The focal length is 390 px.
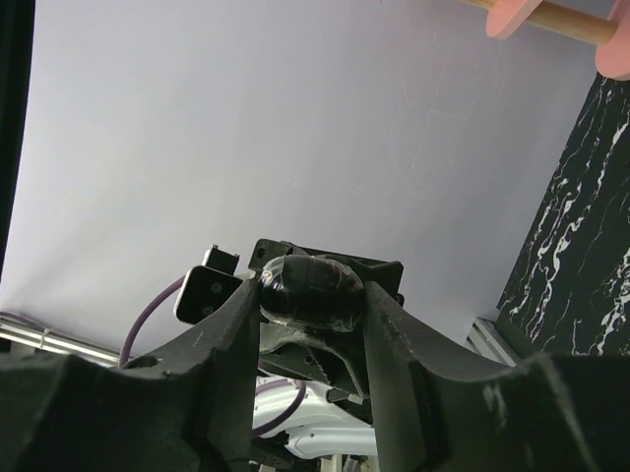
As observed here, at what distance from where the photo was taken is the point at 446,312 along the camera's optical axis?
28.78 inches

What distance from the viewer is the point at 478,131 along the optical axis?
0.654 meters

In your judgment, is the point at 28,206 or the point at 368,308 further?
the point at 28,206

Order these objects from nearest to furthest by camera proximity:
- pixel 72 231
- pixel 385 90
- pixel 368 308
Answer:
pixel 368 308 < pixel 385 90 < pixel 72 231

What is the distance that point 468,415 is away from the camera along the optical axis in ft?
0.169

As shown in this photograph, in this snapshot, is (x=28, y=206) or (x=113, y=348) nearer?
(x=28, y=206)

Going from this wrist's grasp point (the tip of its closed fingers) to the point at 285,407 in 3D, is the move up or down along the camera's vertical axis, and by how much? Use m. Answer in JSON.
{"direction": "down", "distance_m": 0.163}

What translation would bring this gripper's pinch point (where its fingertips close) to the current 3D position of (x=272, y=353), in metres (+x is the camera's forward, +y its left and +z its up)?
(0.074, 0.025, -0.046)

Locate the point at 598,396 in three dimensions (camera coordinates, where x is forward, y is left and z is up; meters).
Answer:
(0.032, -0.024, -0.013)

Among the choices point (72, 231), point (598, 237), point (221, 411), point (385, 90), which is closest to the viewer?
point (221, 411)

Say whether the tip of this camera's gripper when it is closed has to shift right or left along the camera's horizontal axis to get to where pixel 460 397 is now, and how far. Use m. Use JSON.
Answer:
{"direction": "right", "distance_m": 0.021}

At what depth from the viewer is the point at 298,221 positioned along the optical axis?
27.99 inches

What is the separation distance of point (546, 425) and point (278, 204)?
2.227ft

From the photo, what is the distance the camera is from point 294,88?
655 millimetres

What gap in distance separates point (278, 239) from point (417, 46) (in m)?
0.407

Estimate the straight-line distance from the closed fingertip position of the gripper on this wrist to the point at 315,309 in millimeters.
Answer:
18

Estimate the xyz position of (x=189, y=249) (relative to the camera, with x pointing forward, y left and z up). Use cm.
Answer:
(73.5, 24.7, -1.7)

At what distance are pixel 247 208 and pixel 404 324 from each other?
634mm

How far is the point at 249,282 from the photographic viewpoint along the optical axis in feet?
0.471

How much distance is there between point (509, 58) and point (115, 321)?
87.6 cm

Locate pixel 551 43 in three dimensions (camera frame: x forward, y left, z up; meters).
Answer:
(0.616, -0.377, 0.318)

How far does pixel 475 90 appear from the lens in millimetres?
640

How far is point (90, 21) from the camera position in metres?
0.649

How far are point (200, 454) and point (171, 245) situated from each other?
71.2 cm

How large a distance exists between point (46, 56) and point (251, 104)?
37.0 cm

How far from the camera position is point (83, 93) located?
67.8cm
